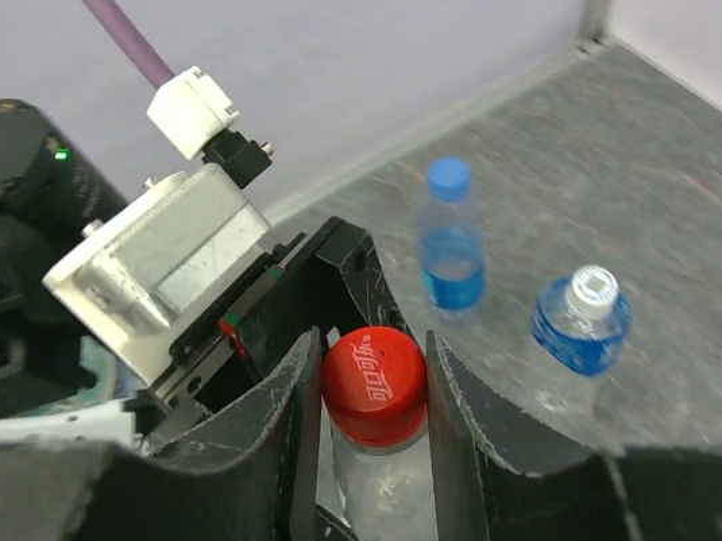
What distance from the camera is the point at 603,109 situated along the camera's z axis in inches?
27.69

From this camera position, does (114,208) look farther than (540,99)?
No

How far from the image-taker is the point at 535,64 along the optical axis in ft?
2.695

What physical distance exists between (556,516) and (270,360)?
162 millimetres

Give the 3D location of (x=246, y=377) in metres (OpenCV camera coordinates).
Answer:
(-0.042, 0.040, 0.198)

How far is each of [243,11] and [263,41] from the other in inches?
1.57

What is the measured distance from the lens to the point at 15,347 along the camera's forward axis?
22.9 centimetres

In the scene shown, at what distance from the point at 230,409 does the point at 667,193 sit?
2.183 feet

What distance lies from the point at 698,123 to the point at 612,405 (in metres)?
0.411

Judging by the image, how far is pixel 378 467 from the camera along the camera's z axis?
0.159 meters

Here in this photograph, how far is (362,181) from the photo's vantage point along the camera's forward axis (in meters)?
0.707

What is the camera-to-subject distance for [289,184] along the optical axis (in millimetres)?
752

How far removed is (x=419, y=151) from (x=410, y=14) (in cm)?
17.1

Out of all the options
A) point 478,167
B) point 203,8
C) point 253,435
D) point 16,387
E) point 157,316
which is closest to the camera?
point 253,435

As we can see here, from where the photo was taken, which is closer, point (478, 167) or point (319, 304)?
point (319, 304)

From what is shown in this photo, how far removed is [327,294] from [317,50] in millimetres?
492

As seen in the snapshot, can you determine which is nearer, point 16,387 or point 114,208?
point 114,208

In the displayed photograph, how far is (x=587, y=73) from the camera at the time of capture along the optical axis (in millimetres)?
744

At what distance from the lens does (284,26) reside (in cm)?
57.9

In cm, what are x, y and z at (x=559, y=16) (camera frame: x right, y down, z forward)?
(29.8, -38.1, 77.4)

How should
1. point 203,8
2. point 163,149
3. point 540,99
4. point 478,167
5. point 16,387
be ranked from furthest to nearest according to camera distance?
point 540,99
point 478,167
point 163,149
point 203,8
point 16,387

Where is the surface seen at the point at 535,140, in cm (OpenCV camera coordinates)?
(23.3, -17.3, 69.5)

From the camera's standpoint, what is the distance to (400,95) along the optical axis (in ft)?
2.407
